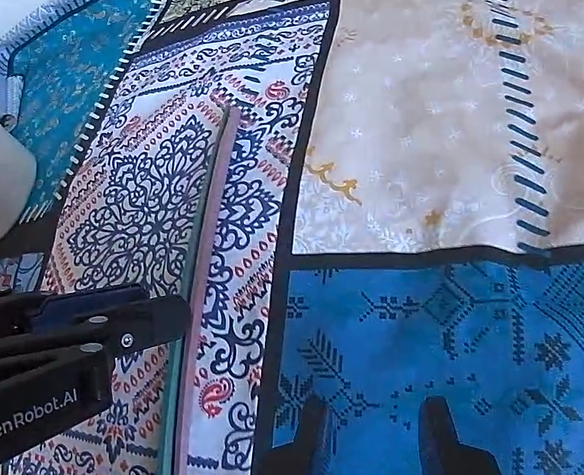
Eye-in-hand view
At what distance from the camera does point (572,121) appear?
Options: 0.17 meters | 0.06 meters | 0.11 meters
0.17 meters
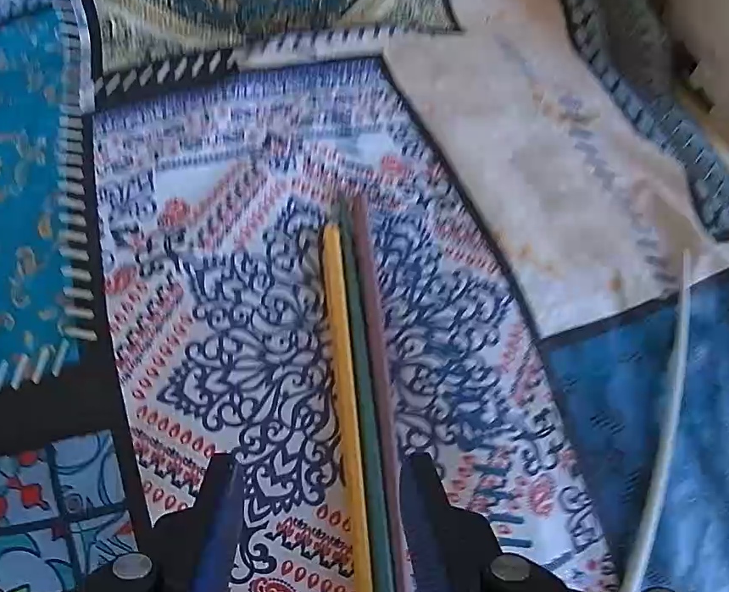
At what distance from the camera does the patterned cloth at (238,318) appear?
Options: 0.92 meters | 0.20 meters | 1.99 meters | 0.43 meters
0.20 meters
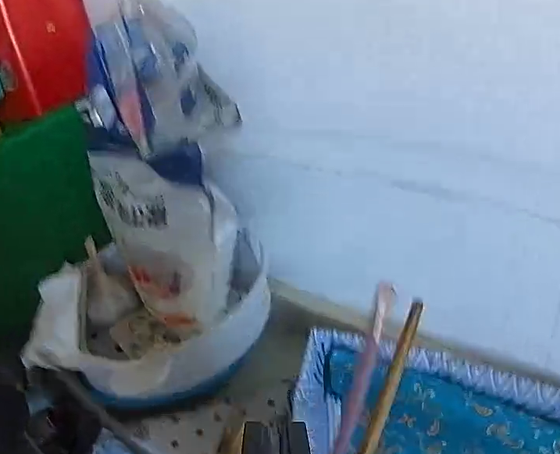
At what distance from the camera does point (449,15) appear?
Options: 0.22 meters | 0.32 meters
0.22 meters
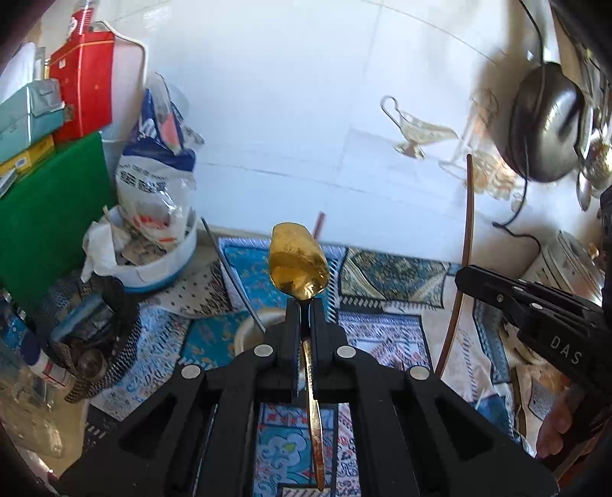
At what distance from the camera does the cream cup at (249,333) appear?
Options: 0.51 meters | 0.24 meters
0.24 meters
